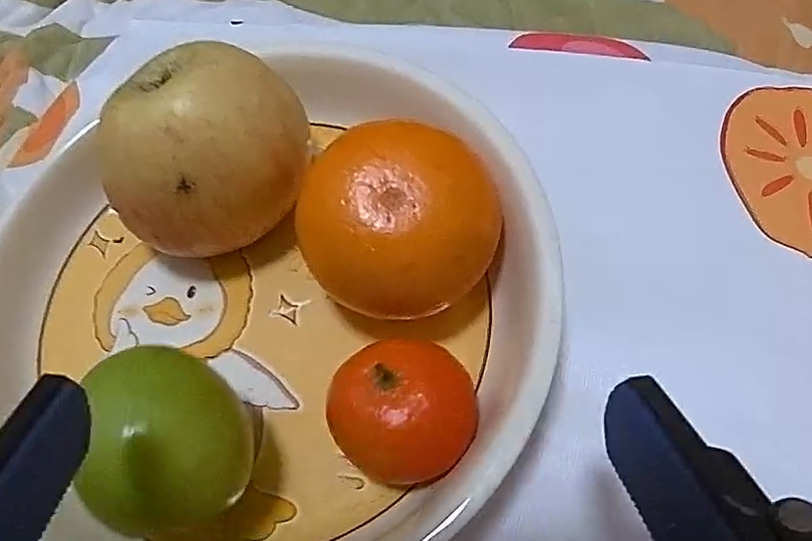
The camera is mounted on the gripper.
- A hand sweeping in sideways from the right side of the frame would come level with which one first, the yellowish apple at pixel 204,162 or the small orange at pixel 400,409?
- the small orange
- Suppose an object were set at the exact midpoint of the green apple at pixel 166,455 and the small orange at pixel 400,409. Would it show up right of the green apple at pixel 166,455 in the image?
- yes
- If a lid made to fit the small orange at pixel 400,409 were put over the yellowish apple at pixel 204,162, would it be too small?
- yes
